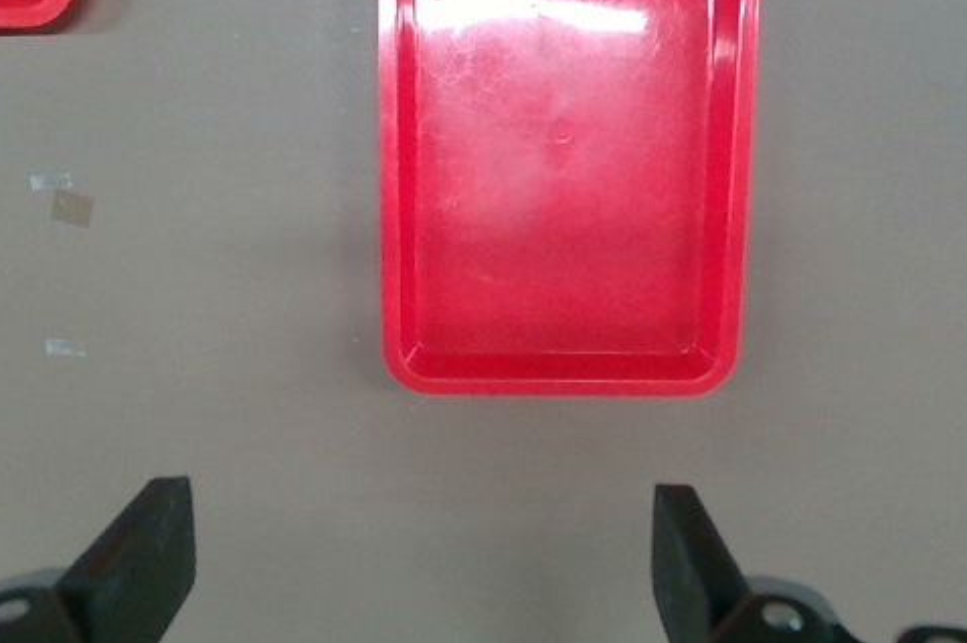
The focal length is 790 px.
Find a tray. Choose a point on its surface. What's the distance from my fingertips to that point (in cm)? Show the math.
Where the fingertips would meet: at (431, 500), depth ≈ 16.4 cm
Tray: at (571, 160), depth ≈ 58.8 cm
Ahead = object depth - fingertip depth = 58.8 - 16.4 = 42.4 cm
Right of the fingertips ≈ 7.7 cm
Down from the fingertips ≈ -10.1 cm
Total distance = sqrt(ahead^2 + right^2 + down^2) = sqrt(42.4^2 + 7.7^2 + (-10.1)^2) = 44.3 cm
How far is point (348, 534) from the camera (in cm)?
64.0
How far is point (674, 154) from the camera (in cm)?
58.7
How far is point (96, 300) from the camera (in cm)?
61.0
